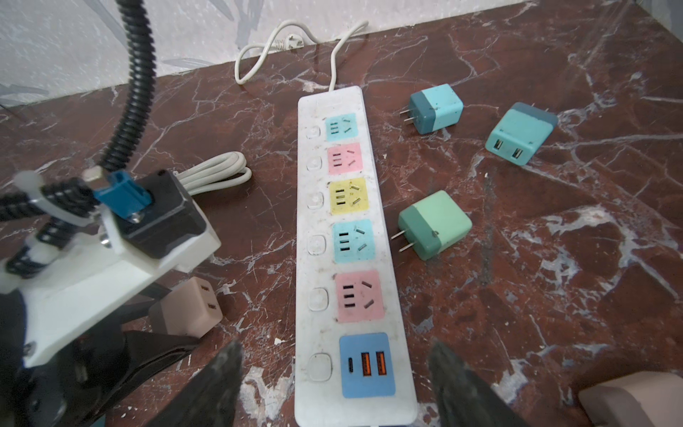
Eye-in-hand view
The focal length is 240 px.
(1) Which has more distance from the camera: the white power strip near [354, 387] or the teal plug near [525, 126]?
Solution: the teal plug
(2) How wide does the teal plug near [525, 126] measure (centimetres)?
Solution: 4.1 centimetres
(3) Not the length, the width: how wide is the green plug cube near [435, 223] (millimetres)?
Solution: 50 millimetres
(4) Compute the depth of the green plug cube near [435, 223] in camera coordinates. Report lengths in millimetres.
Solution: 200 millimetres
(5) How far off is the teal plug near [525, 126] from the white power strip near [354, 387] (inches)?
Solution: 10.2 inches
